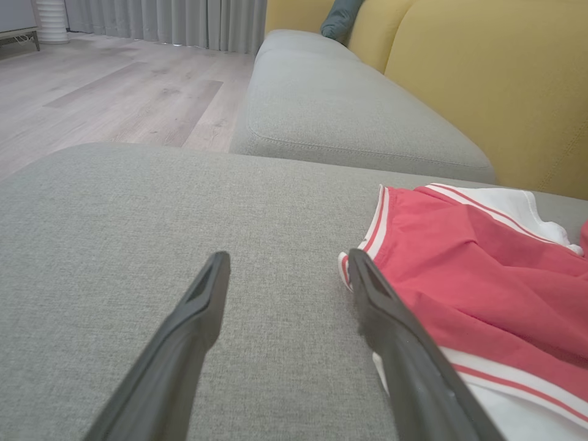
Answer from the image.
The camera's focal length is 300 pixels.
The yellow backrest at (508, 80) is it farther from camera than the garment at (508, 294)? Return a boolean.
True

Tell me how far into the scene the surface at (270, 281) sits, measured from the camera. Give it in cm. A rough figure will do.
About 21 cm

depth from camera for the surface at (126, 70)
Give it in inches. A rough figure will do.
About 84 in

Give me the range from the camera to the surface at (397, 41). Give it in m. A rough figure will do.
About 1.36 m

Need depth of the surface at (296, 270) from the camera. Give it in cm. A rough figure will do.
About 23 cm

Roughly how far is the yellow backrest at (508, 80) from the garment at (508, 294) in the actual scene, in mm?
About 721 mm

